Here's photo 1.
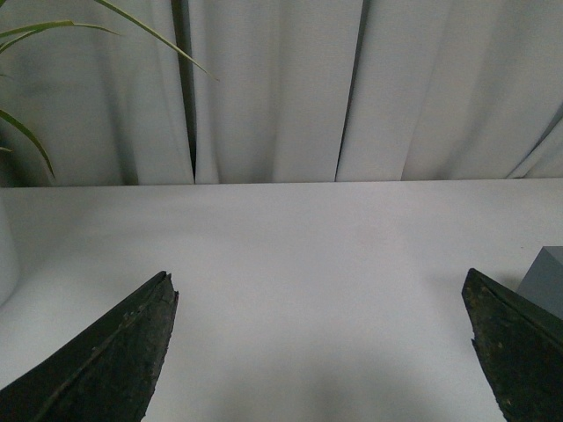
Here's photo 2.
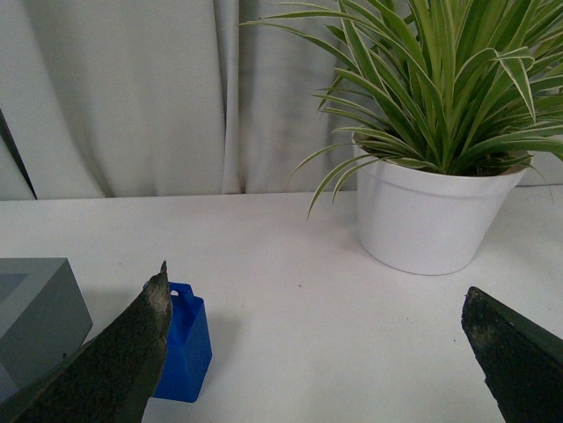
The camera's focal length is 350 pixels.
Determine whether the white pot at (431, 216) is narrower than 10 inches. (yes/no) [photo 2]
yes
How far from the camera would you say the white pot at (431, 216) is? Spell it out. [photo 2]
fourteen inches
